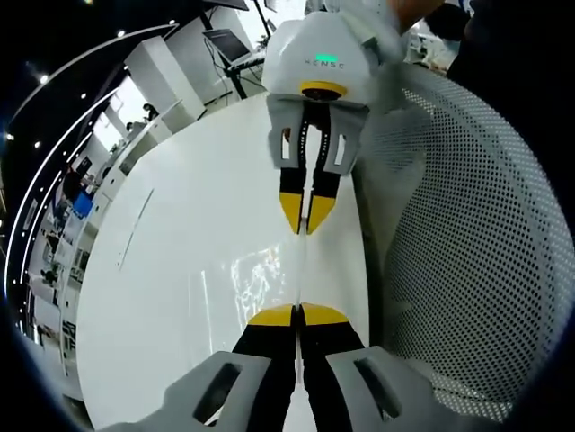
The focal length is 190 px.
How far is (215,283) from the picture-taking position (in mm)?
242

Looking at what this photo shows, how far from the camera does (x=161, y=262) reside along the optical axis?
11.97 inches

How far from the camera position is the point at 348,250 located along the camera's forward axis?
0.697 feet

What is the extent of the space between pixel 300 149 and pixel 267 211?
14.5 centimetres

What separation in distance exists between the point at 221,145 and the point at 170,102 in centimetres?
441.6

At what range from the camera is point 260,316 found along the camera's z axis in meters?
0.092

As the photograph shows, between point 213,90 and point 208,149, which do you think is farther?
point 213,90

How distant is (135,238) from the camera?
1.282 feet

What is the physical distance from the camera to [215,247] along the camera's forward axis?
278mm

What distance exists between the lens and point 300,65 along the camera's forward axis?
0.237 ft

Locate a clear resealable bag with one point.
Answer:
(302,268)

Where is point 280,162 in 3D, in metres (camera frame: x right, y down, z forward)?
(-0.010, -0.047, 0.159)

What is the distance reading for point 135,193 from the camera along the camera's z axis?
0.585 m

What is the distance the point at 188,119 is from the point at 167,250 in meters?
4.490

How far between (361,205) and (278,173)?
153 mm

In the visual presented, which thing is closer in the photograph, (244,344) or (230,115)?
(244,344)

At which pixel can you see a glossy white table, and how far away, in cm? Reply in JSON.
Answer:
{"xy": [180, 270], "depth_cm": 27.6}

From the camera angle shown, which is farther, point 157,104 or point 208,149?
point 157,104

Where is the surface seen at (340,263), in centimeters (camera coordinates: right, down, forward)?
(5.3, 5.2, 20.7)
